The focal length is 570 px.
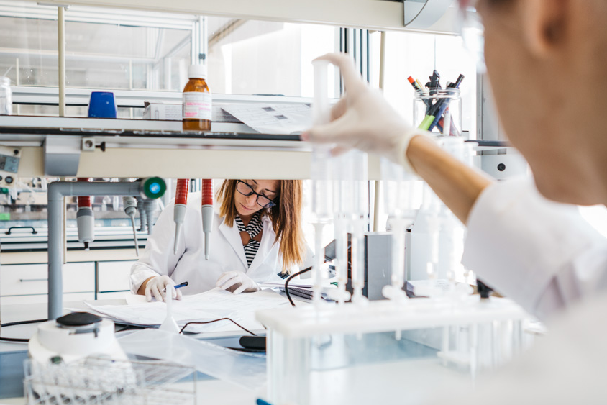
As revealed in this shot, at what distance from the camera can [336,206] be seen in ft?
3.39

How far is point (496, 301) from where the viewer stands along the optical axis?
1041 mm

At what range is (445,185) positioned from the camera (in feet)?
3.21

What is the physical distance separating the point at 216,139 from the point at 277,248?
4.54 feet

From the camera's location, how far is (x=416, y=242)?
4.65 feet

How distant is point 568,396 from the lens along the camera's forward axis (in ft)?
1.00

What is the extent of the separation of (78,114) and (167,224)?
1314mm

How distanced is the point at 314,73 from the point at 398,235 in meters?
0.33

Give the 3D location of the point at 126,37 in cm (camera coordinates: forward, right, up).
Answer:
(365, -116, 108)

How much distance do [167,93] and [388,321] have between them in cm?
268

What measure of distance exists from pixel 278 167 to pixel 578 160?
31.3 inches

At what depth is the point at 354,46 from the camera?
221 cm

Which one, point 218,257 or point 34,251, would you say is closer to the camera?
point 218,257

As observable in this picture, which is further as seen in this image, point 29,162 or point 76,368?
point 29,162

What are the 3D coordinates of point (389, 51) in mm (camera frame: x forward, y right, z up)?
(2990, 447, 790)

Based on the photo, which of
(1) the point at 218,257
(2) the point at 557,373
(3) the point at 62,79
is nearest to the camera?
(2) the point at 557,373

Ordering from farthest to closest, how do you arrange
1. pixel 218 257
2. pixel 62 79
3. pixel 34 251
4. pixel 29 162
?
pixel 34 251 > pixel 218 257 > pixel 62 79 > pixel 29 162

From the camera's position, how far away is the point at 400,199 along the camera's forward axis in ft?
3.61

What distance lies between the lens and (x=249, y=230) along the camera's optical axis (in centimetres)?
242

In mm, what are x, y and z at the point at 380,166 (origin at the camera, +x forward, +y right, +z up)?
(1259, 169, 79)

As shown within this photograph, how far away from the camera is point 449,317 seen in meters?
0.96

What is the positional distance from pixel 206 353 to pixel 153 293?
586 mm

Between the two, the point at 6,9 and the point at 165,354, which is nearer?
the point at 165,354
